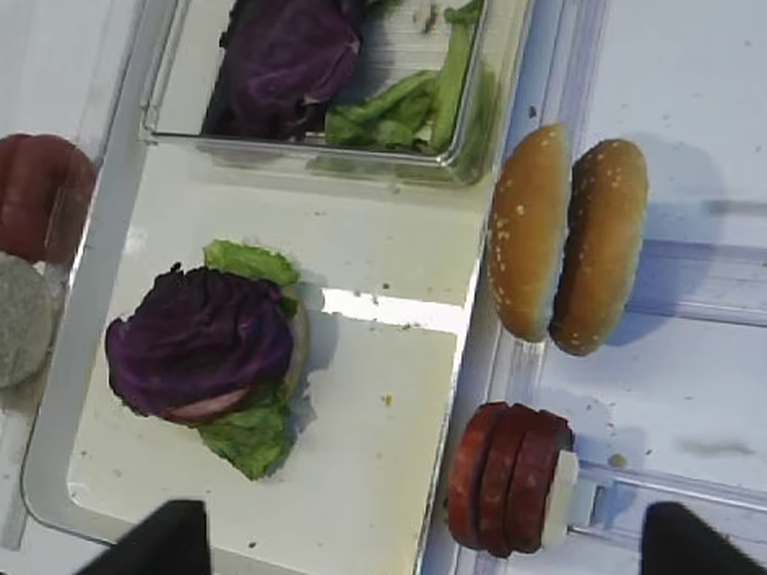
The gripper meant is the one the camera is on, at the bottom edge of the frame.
Input: For the tomato slices at column 511, row 479, what's the left/right correction for the gripper? A rough figure will do.
Output: Right: 4 cm.
Input: By how much should the gripper move forward to bring its tips level with the tomato slices at column 511, row 479? A rough figure will do.
Output: 18 cm.
